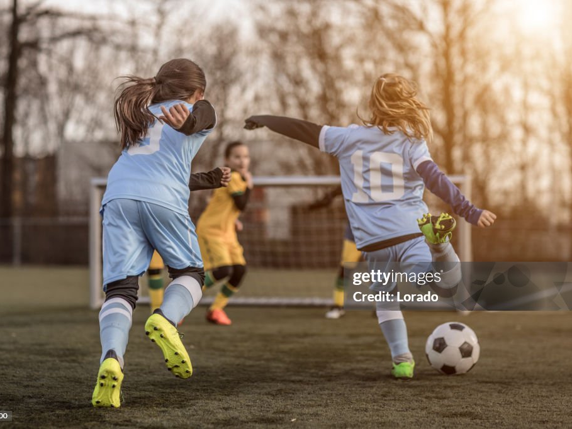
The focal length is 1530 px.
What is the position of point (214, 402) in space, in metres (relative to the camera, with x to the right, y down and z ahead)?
(-0.31, 0.83, 6.73)

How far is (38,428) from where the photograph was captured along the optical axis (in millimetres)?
5618

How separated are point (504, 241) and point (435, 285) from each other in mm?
28086

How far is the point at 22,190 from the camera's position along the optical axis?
4675 centimetres

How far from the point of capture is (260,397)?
23.0 ft

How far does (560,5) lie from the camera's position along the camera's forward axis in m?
37.8

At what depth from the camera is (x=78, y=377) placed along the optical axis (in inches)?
309

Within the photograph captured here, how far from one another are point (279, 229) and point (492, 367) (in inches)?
657

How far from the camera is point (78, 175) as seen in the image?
156 ft

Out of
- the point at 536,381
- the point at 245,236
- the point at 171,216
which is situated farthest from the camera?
the point at 245,236

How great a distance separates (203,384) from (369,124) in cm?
169

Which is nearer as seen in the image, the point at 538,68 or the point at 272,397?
the point at 272,397

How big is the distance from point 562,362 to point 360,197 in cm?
203

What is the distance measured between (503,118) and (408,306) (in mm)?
21463

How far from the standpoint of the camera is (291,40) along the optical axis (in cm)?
3863

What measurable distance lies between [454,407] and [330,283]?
718 inches

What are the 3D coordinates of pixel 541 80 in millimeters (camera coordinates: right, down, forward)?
(6250, -3287, 37553)

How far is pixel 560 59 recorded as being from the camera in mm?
37805

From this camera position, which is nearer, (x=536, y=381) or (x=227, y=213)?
(x=536, y=381)

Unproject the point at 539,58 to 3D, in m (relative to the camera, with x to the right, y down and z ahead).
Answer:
(6.10, -3.74, 36.90)

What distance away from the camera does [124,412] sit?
244 inches

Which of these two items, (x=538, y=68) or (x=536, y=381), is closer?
(x=536, y=381)

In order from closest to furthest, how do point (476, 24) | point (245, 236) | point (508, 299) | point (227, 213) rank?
1. point (227, 213)
2. point (508, 299)
3. point (245, 236)
4. point (476, 24)
